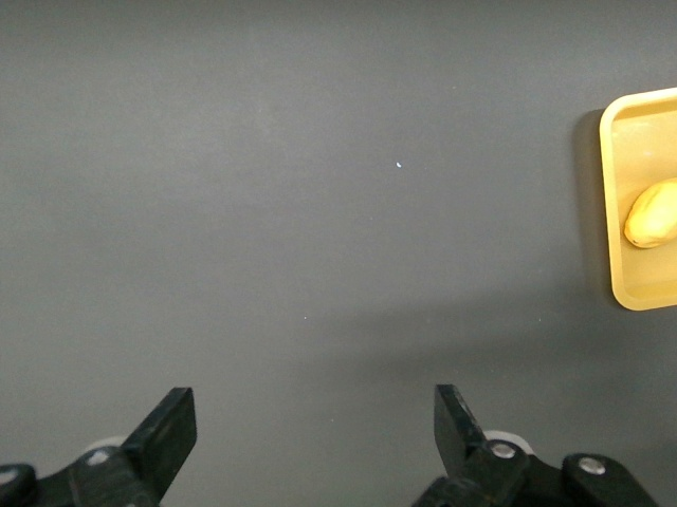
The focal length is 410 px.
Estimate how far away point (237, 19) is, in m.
0.48
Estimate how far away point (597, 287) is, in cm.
53.5
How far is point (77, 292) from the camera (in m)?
0.52
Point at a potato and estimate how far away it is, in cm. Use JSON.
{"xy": [654, 214], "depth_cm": 48.2}
